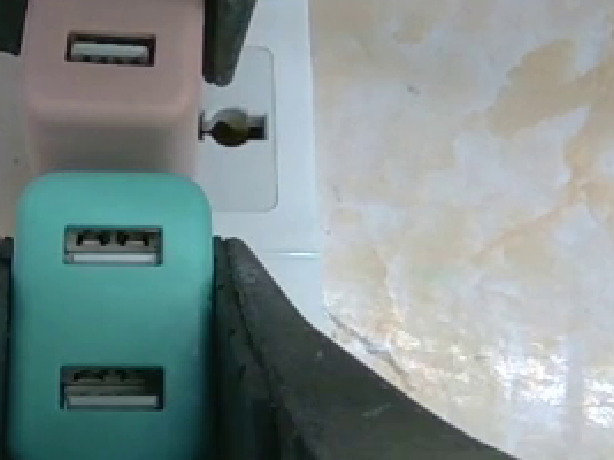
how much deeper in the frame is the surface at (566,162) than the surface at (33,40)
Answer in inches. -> 3.7 in
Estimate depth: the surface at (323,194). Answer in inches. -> 8.5 in
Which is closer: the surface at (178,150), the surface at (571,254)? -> the surface at (178,150)
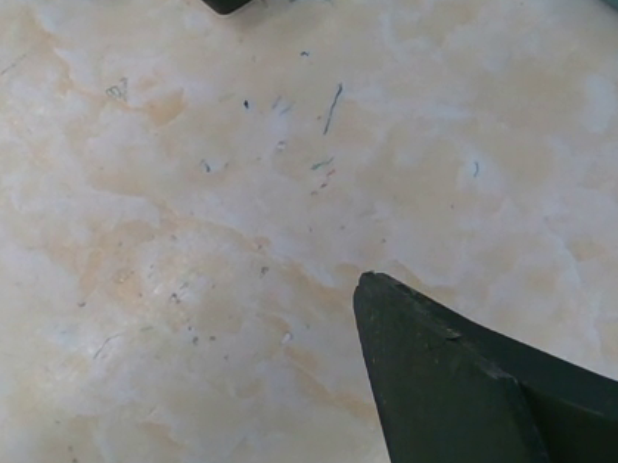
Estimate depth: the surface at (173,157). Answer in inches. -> 11.3 in
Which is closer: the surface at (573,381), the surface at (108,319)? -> the surface at (573,381)
